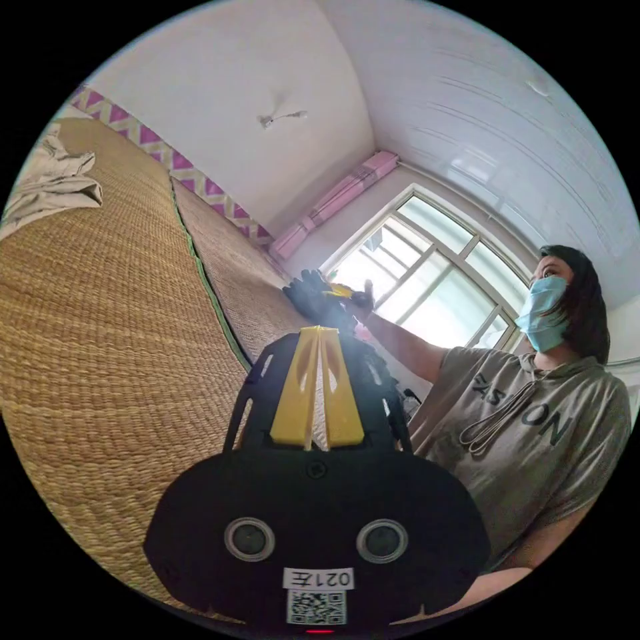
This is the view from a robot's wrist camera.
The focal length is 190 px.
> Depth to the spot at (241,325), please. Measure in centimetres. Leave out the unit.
36.0
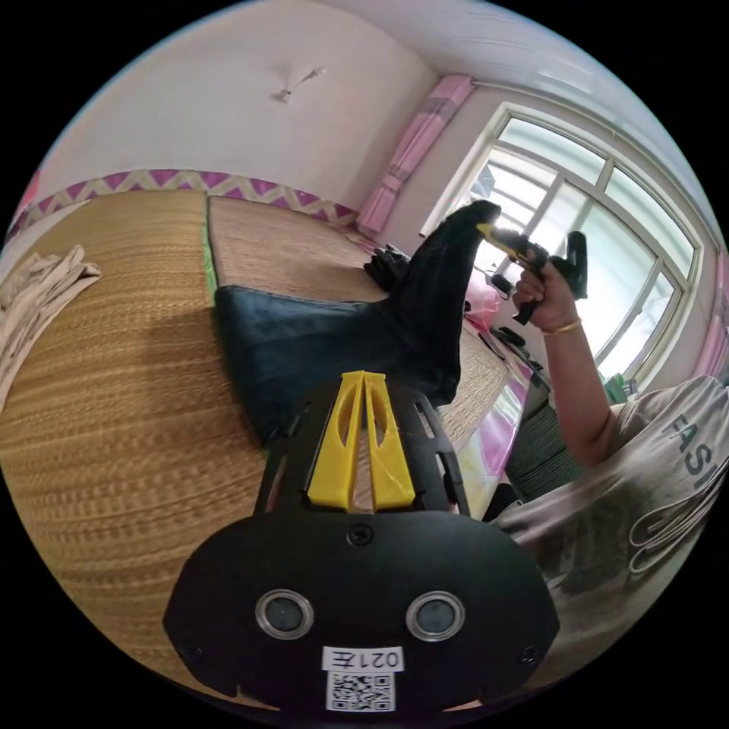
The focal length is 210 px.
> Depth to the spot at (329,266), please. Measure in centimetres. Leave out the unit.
73.0
